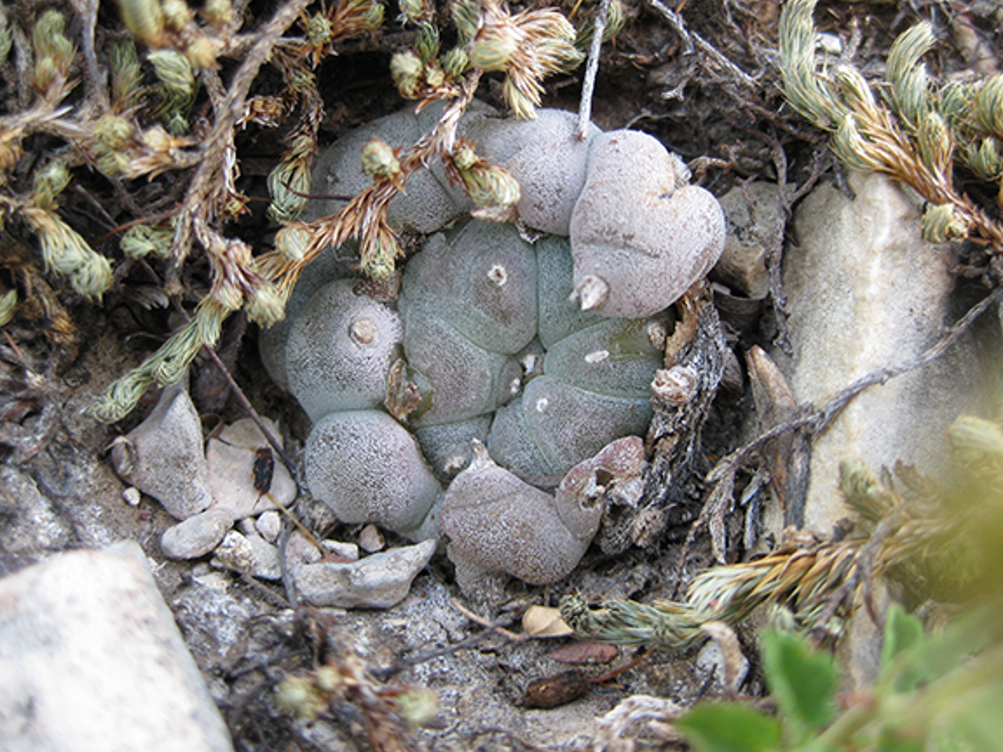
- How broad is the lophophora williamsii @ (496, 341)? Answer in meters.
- About 0.06 meters.
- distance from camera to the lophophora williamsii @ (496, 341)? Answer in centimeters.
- About 17 centimeters.
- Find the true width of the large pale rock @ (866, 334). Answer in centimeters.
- About 3 centimeters.
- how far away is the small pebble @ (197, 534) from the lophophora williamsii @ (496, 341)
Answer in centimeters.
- About 5 centimeters.
